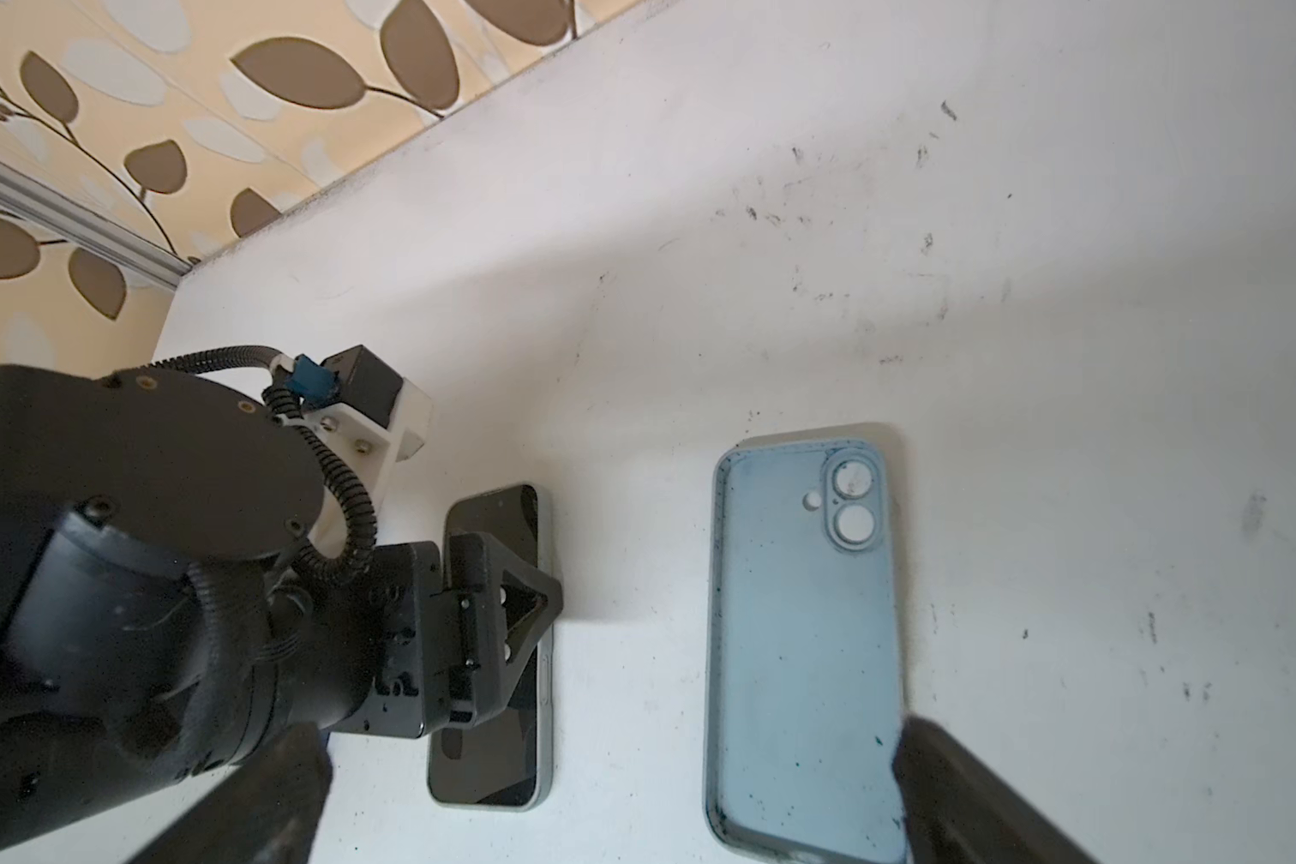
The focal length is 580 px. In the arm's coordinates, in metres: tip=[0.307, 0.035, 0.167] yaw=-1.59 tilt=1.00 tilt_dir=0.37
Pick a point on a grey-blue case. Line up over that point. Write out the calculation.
Grey-blue case: pixel (803, 804)
Spot straight below the gripper: (814, 737)
Gap right in the picture ≈ -0.008 m
Gap up in the picture ≈ -0.021 m
Picture right, in the arm's axes = (cos(yaw), sin(yaw)) = (cos(-1.59), sin(-1.59)) = (-0.019, -1.000)
Picture up, in the arm's axes = (-sin(yaw), cos(yaw)) = (1.000, -0.019)
Move = gap right · picture right + gap up · picture up = -0.008 · (-0.019, -1.000) + (-0.021) · (1.000, -0.019) = (-0.021, 0.008) m
Target = tip + move = (0.307, 0.035) + (-0.021, 0.008) = (0.286, 0.043) m
Length of the move = √((-0.021)² + 0.008²) = 0.022 m
Lined up before moving (within 0.02 m)? 0.022 ≥ 0.02, so no
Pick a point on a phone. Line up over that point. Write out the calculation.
Phone: pixel (489, 761)
Spot straight below the gripper: (814, 737)
Gap right in the picture ≈ -0.159 m
Gap up in the picture ≈ -0.014 m
Picture right, in the arm's axes = (cos(yaw), sin(yaw)) = (cos(-1.59), sin(-1.59)) = (-0.019, -1.000)
Picture up, in the arm's axes = (-sin(yaw), cos(yaw)) = (1.000, -0.019)
Move = gap right · picture right + gap up · picture up = -0.159 · (-0.019, -1.000) + (-0.014) · (1.000, -0.019) = (-0.011, 0.159) m
Target = tip + move = (0.307, 0.035) + (-0.011, 0.159) = (0.296, 0.194) m
Length of the move = √((-0.011)² + 0.159²) = 0.159 m
Lined up before moving (within 0.02 m)? 0.159 ≥ 0.02, so no
